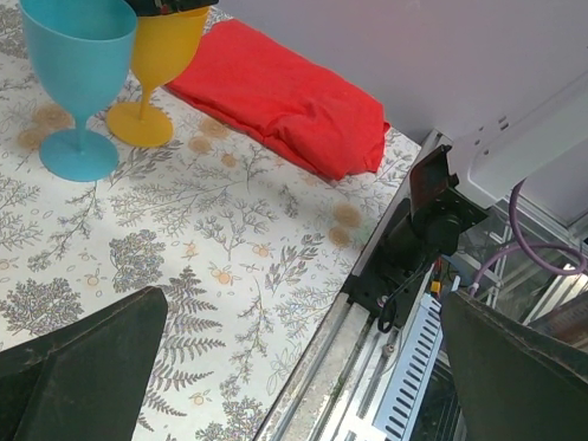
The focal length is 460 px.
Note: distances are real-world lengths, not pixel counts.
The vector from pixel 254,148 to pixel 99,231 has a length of 229mm.
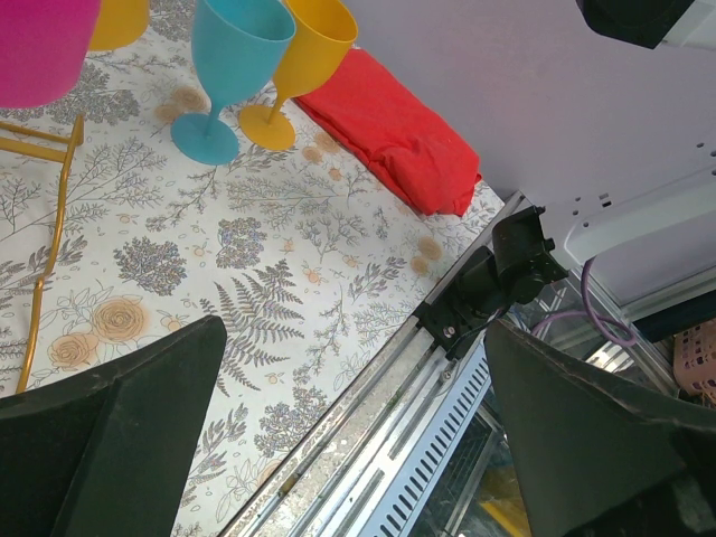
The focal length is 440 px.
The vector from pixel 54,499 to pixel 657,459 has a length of 95mm.
